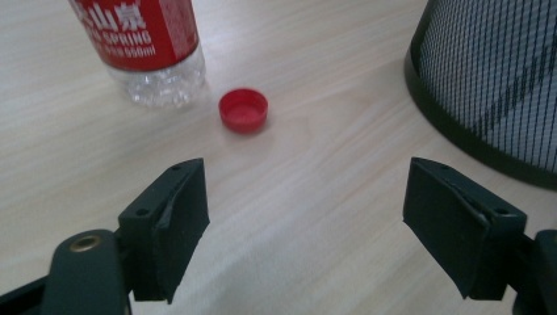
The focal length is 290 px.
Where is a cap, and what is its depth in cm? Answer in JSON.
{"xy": [242, 110], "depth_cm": 20.1}
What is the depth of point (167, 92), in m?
0.19
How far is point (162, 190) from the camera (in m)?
0.08
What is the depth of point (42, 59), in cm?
22.2
